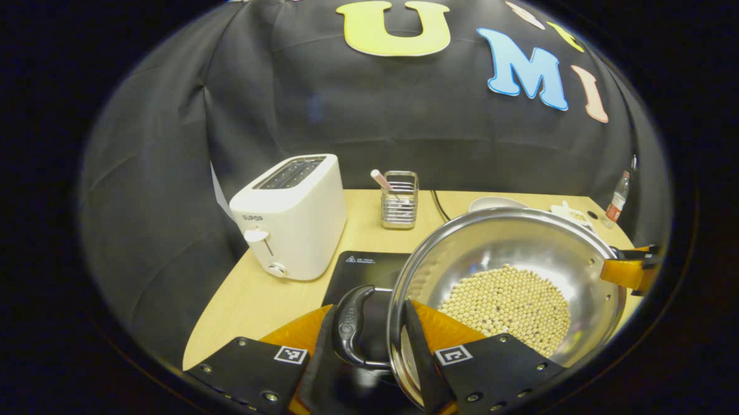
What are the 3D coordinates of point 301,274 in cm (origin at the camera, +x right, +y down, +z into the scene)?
(-11.4, 12.7, 30.1)

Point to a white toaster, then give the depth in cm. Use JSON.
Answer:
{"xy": [293, 214], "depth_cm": 24.6}

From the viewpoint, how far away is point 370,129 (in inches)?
21.18

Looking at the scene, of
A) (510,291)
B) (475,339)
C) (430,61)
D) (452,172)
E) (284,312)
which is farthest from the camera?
(452,172)

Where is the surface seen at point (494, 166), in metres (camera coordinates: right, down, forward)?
(0.410, -0.152, 0.546)

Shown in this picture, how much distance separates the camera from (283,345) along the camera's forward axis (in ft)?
0.23

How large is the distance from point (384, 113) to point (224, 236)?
2.389 ft

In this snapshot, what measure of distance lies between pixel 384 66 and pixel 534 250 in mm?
591

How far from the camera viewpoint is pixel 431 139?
537mm

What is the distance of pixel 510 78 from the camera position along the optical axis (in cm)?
36.7

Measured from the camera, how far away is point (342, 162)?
1.992 feet

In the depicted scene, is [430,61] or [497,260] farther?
[430,61]

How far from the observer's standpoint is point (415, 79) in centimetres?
43.4

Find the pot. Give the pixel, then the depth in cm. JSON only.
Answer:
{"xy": [504, 283], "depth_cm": 18.5}

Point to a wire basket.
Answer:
(400,199)

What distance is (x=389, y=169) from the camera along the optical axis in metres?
0.61

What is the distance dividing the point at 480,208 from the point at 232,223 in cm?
85.0

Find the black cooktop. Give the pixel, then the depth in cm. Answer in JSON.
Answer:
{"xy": [364, 267], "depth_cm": 28.9}

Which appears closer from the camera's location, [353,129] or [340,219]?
[340,219]

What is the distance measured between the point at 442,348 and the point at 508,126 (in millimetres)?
672

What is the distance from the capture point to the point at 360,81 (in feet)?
1.48
